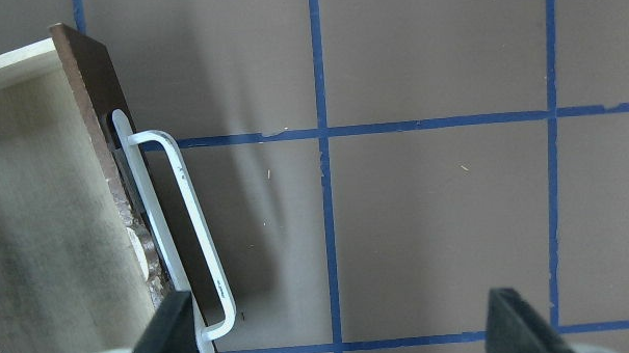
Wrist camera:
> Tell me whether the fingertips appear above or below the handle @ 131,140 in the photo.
below
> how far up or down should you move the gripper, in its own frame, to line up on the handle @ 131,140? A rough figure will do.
up by 0.03 m
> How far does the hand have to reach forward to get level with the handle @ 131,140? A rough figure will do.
roughly 0.19 m
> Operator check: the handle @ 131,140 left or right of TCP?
left
